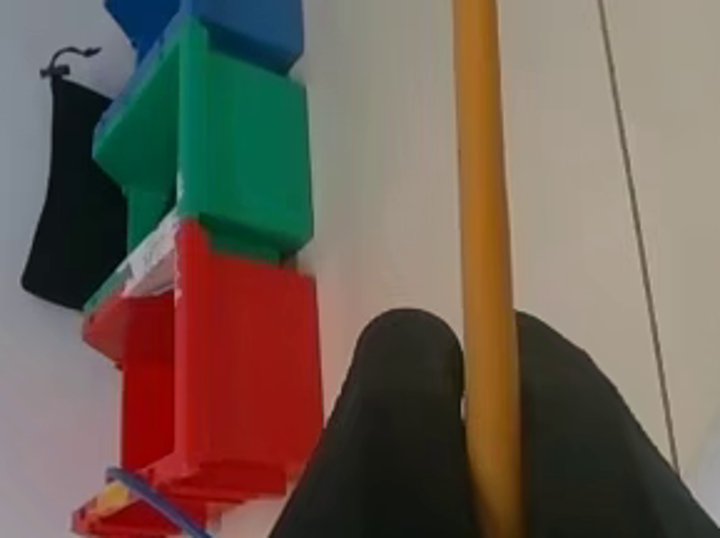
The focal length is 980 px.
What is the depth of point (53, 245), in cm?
64.7
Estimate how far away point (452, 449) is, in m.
0.07
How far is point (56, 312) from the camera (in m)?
0.65
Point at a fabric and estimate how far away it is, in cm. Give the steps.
Pixel: (78, 242)
Endpoints: (49, 188), (126, 199)
Span in the image = √((126 - 49)² + (199 - 188)²) = 78 px
Physical span ≈ 5.1 cm
Depth = focal length × physical span / span in the image = 980 × 5.1 / 78 = 64.1 cm
